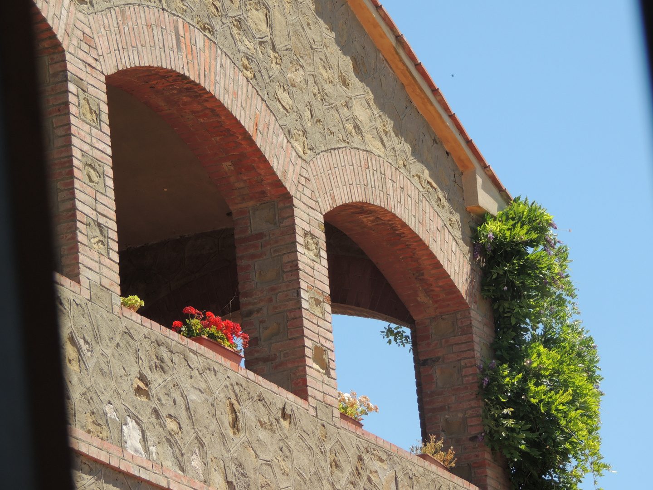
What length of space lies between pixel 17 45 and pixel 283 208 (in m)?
6.54

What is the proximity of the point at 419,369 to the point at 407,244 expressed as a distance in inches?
75.3

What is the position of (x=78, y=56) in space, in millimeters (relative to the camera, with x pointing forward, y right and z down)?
(11023, -1455, -1102)

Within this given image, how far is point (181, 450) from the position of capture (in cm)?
1094

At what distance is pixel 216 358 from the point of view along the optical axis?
12.2 meters

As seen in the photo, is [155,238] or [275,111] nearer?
[275,111]

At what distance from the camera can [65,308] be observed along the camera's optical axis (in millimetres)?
9672

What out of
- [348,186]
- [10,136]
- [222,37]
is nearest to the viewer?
[10,136]

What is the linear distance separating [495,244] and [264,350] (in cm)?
688

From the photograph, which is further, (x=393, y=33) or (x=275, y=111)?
(x=393, y=33)

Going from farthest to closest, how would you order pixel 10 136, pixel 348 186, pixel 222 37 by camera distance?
pixel 348 186 > pixel 222 37 > pixel 10 136

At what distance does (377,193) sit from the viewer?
57.3 feet

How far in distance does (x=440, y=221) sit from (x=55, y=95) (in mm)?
9315

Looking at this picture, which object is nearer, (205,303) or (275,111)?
(275,111)

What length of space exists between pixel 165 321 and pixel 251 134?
786 centimetres

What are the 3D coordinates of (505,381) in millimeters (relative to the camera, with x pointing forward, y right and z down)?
(19187, 1825, 1390)

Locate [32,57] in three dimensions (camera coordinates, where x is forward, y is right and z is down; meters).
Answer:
(8.92, -1.40, -0.89)

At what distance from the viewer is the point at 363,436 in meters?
15.0

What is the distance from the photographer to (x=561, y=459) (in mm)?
19297

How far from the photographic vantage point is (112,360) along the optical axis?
10234 millimetres

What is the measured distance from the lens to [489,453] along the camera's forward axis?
1912cm

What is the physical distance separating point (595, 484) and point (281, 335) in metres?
6.61

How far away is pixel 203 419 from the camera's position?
11.5 meters
